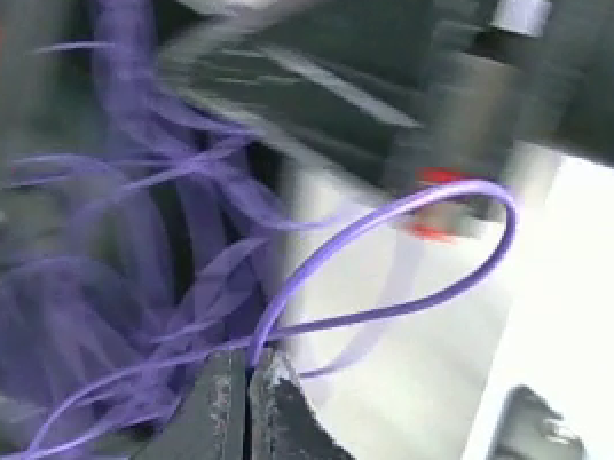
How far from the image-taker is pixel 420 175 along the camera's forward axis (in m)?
0.21

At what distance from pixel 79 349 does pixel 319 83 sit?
0.431ft

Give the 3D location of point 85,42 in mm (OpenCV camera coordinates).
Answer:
(-86, -73, 345)

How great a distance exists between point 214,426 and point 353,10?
139mm

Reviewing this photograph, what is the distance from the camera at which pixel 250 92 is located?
247mm

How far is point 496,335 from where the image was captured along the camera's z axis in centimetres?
52.2

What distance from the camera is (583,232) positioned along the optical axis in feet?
1.99

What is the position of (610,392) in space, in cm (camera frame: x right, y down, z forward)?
(19.3, 10.4, 58.1)

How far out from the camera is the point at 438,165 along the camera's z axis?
208mm

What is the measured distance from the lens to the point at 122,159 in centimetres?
35.3

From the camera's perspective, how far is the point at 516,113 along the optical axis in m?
0.20

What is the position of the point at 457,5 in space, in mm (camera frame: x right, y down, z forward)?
(33, -49, 201)

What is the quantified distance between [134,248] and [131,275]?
12 millimetres

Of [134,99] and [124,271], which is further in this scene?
[134,99]

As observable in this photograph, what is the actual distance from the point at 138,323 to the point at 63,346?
0.04 metres

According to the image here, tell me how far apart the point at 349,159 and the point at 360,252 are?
0.743ft

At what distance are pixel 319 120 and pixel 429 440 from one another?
0.885 feet

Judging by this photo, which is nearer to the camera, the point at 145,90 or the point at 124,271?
the point at 124,271

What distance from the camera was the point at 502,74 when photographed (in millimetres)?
195

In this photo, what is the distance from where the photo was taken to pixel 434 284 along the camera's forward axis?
49.7 centimetres
